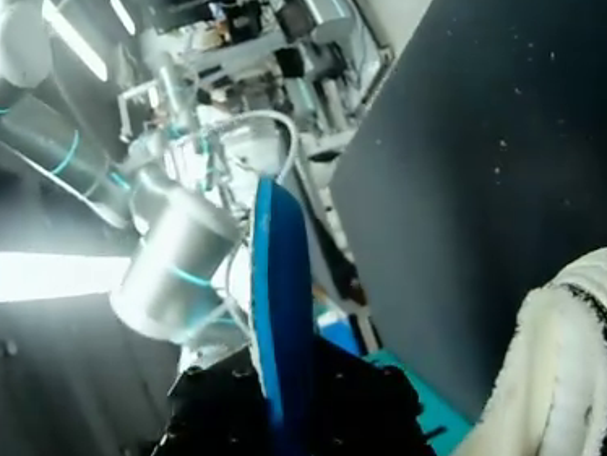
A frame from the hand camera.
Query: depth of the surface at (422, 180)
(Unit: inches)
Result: roughly 11 inches
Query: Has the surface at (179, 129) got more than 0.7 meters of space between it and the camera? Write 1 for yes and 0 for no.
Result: 1
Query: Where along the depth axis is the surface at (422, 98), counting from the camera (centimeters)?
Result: roughly 23 centimeters
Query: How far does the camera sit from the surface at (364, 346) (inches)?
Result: roughly 56 inches
